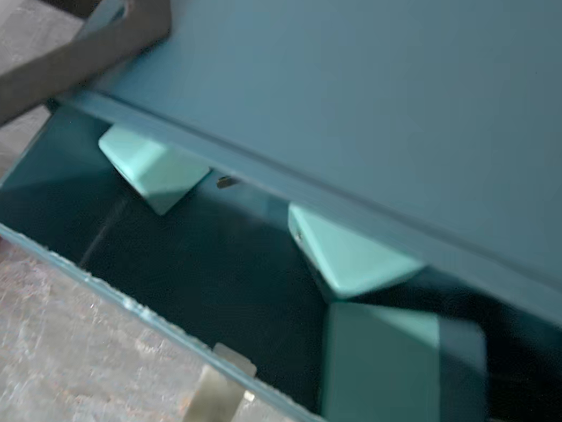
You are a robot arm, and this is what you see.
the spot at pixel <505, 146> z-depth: 0.10 m
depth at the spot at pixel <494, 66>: 0.11 m
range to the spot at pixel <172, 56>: 0.12 m
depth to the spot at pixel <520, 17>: 0.12 m
